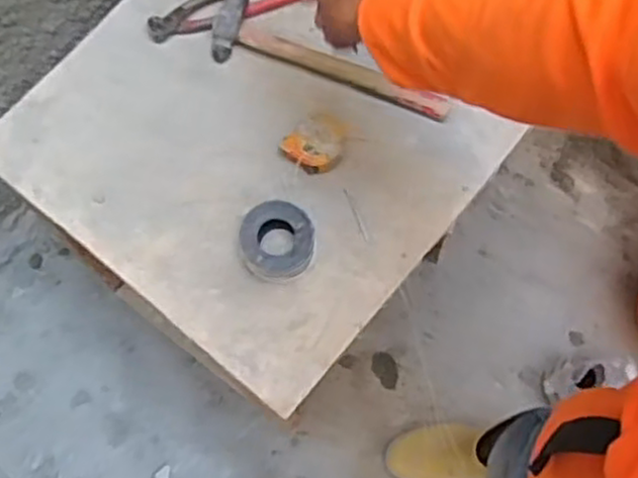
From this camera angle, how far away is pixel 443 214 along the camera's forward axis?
0.86 m

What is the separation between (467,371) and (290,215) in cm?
65.2

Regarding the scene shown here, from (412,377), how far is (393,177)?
55.9 centimetres

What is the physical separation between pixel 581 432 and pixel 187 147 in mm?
602

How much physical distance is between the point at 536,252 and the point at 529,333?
0.16 metres

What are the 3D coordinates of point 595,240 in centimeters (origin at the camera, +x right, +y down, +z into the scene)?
(52.8, 0.4, 142.0)

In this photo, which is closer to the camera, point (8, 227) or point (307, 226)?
point (307, 226)

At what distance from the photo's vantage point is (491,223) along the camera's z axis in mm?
1435

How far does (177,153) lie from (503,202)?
748mm

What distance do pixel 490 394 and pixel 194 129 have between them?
73.8 centimetres

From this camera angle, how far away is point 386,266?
85.9 cm

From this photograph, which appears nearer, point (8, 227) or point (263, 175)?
point (263, 175)

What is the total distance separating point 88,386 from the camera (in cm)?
138.0

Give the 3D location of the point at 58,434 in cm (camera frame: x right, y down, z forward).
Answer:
(-47.6, 35.9, 134.5)

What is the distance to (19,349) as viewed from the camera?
1.39 m

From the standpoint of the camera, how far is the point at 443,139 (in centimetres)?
90.4

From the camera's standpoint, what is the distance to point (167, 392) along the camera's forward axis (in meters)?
1.34

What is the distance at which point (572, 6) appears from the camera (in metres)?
0.44

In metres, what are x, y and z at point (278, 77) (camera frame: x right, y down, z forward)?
(-0.049, -0.198, 0.932)

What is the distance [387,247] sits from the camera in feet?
2.83
